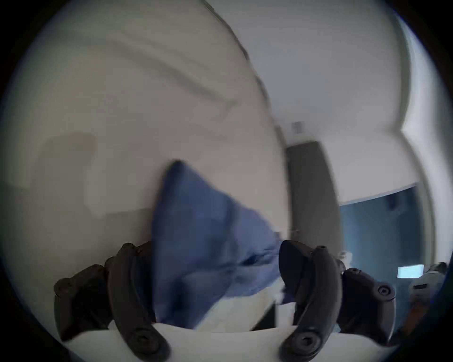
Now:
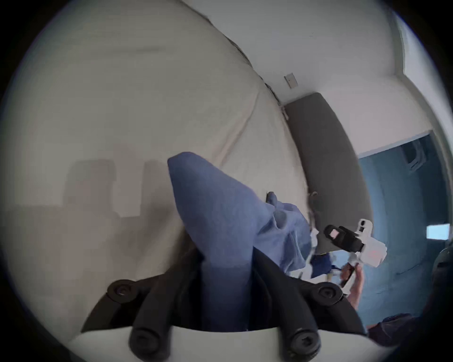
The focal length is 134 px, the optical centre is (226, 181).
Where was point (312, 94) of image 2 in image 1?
[312, 142]
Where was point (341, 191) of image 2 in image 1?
[321, 232]
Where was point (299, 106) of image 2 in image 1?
[299, 150]
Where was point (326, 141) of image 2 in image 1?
[316, 187]
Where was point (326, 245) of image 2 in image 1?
hidden
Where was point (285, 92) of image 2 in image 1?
[290, 135]
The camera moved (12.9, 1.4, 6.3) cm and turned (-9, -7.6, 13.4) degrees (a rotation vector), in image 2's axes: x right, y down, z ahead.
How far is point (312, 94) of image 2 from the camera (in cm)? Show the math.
Match in image 1: (312, 142)
Lens distortion: too large to triangulate
Estimated depth ≈ 105.8 cm
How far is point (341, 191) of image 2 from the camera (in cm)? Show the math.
Match in image 1: (321, 232)
Lens distortion: too large to triangulate
Estimated depth ≈ 74.7 cm
